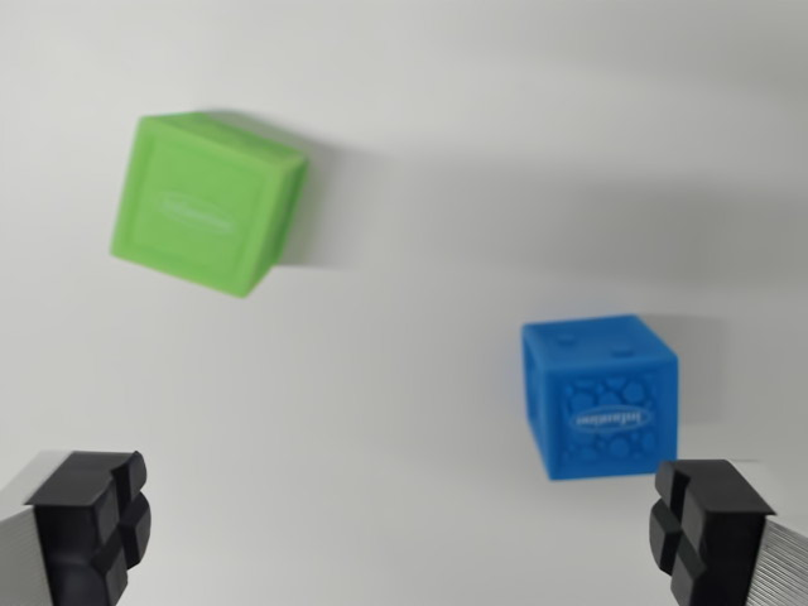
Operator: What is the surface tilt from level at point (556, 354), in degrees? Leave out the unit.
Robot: 88
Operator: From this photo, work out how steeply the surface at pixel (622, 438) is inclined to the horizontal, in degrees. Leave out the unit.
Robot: 1
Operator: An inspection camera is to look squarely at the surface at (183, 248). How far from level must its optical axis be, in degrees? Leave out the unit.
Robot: 89
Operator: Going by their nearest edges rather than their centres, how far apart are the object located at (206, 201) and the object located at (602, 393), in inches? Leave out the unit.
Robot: 4.6
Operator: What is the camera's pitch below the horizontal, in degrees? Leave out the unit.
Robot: 73
